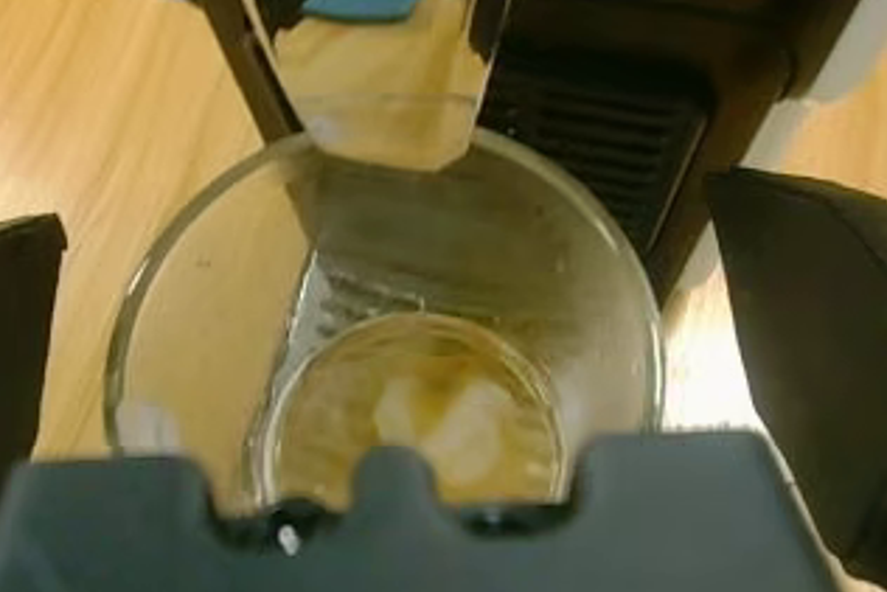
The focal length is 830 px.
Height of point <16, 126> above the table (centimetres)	0.0
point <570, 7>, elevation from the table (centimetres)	12.3
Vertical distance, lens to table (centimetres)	20.9
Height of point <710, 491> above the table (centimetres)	15.2
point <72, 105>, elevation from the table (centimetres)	0.0
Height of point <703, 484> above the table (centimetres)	15.2
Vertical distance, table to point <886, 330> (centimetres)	12.6
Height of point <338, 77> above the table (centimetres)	14.6
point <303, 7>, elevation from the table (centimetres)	15.3
